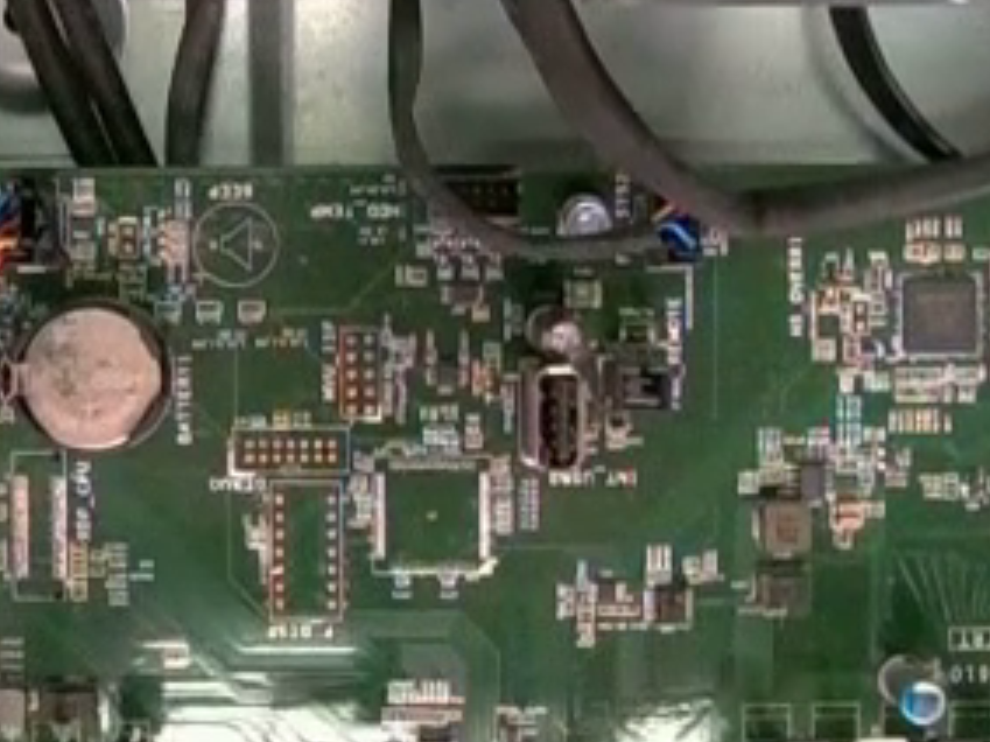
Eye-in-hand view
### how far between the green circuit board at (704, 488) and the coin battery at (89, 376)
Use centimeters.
9.0 cm

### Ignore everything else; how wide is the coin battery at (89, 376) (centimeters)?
2.1 cm

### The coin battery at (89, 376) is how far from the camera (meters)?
0.195 m

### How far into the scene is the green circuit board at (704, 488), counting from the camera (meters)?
0.200 m

